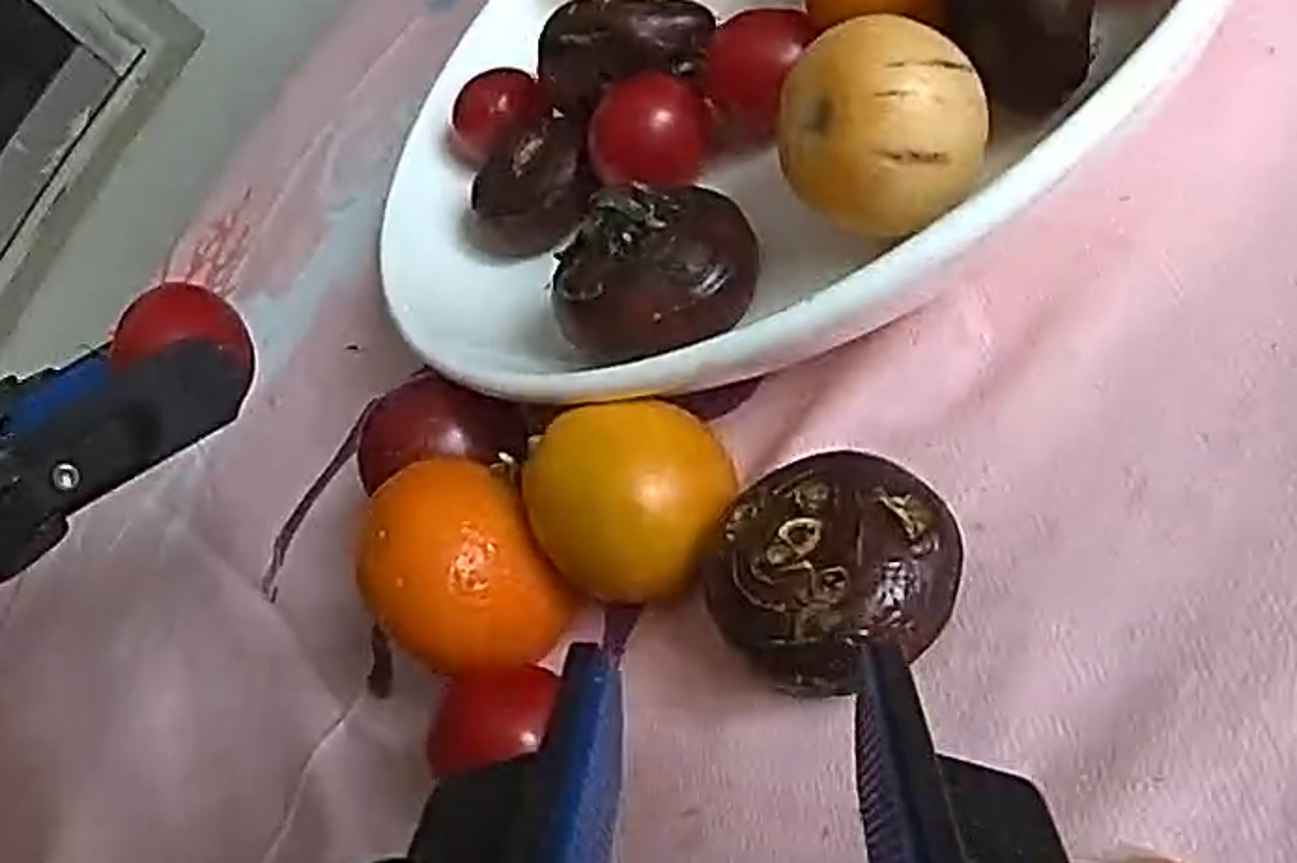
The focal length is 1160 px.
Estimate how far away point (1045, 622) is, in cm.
16.6
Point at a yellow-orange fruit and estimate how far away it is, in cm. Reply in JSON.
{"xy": [630, 497], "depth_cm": 19.7}
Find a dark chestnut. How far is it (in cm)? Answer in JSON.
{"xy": [830, 572], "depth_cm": 17.1}
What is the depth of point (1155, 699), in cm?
14.8
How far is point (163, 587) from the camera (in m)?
0.35
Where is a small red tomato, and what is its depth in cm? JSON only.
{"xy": [494, 721], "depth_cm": 19.2}
